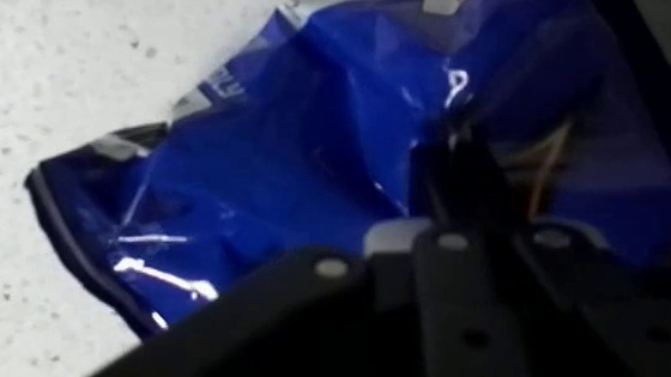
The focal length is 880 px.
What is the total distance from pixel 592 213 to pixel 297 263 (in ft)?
0.206

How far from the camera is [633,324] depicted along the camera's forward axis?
104mm

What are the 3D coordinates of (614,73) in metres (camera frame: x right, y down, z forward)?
(0.049, -0.021, 0.157)

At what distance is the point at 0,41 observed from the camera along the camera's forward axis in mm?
212

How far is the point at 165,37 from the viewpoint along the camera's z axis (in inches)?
8.22

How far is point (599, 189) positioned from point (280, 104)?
0.061 metres

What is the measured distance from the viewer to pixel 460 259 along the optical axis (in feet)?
0.412

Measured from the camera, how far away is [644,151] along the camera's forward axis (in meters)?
0.158

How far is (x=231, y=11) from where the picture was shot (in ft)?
0.672

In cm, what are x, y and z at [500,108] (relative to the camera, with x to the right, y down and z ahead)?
(2.9, -1.4, 15.7)

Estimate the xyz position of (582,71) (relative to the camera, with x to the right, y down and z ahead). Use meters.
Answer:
(0.044, -0.021, 0.157)

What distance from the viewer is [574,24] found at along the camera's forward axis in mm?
155

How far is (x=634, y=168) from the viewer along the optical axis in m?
0.158

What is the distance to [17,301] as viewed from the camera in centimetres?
24.6

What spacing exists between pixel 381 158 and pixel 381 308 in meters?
0.049

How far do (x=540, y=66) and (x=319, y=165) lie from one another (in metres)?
0.045
